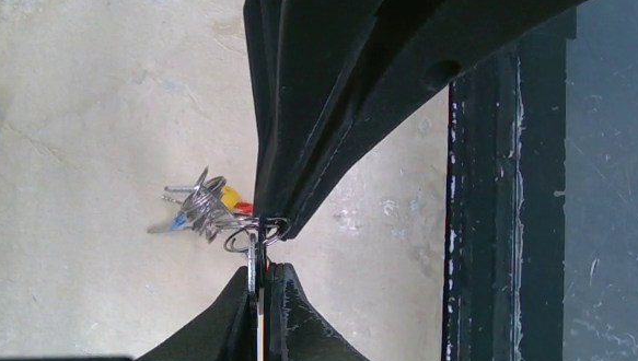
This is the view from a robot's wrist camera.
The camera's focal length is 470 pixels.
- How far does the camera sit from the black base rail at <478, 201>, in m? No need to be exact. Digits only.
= 0.41
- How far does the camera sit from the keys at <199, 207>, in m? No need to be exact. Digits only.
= 0.35
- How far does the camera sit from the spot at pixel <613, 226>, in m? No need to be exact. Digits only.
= 0.44
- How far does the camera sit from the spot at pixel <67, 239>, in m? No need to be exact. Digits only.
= 0.32
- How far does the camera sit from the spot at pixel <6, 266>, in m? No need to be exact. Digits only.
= 0.31
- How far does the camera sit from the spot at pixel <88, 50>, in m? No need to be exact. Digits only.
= 0.34
